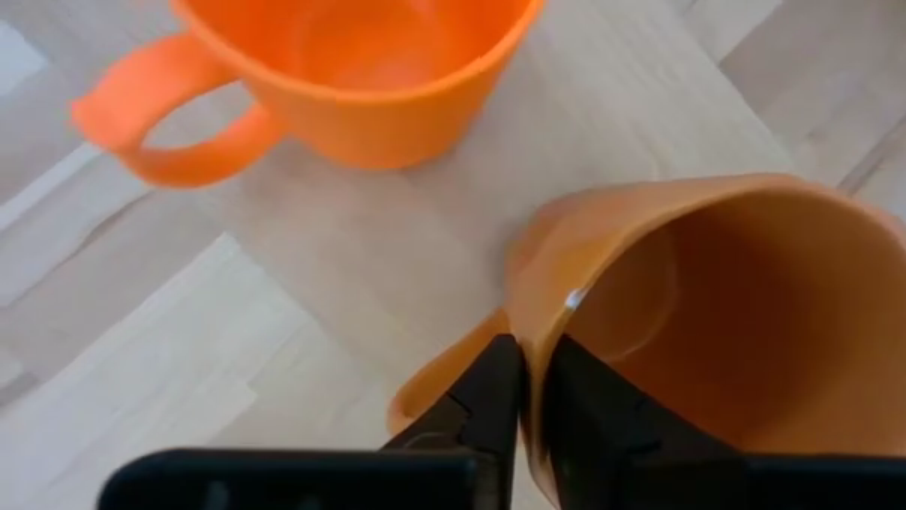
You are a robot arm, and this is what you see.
Say whether the arm needs to shift left or right to align with the handle located at x=168, y=72.
Left
Please tell me if, in the camera image, the end effector must shift up or down to be aimed at the handle located at x=168, y=72.
Up
Along the gripper's pointing direction, how far is the fingertip plane from the handle located at x=168, y=72?
Approximately 1.5 cm
